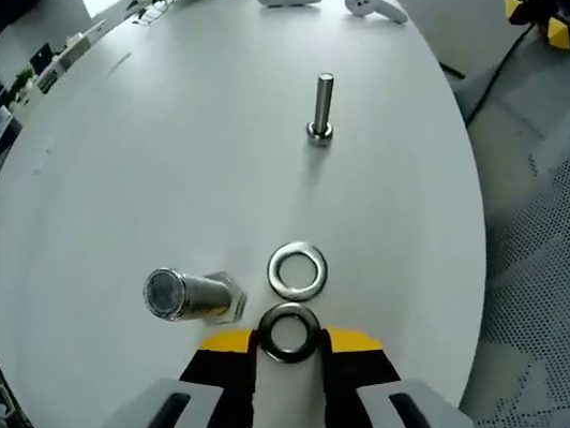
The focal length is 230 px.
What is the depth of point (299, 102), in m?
0.183
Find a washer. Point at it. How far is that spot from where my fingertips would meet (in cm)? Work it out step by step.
Where the fingertips would meet: at (281, 316), depth ≈ 12.4 cm
Washer: at (298, 247), depth ≈ 14.1 cm
Ahead = object depth - fingertip depth = 14.1 - 12.4 = 1.7 cm
Right of the fingertips ≈ 1.0 cm
Down from the fingertips ≈ -3.9 cm
Straight-line distance = sqrt(ahead^2 + right^2 + down^2) = sqrt(1.7^2 + 1.0^2 + (-3.9)^2) = 4.4 cm
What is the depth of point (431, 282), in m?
0.132
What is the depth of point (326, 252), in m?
0.142
